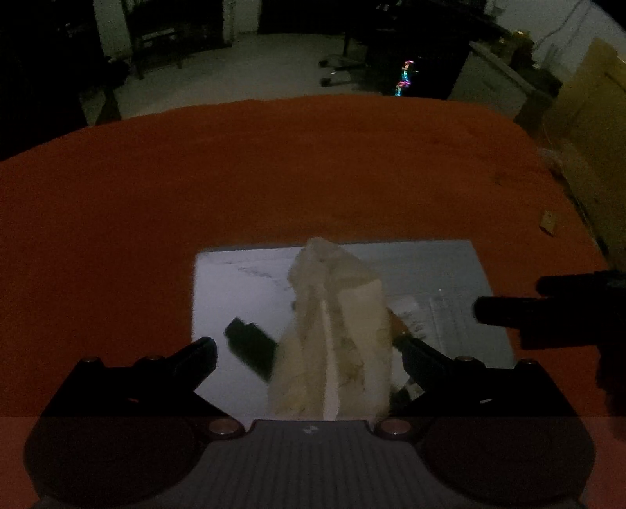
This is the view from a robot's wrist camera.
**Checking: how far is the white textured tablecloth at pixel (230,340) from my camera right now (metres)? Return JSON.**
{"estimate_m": null}

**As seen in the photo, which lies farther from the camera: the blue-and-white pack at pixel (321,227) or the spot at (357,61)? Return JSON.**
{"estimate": null}

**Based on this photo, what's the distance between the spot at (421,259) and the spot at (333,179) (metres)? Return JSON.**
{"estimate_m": 0.208}

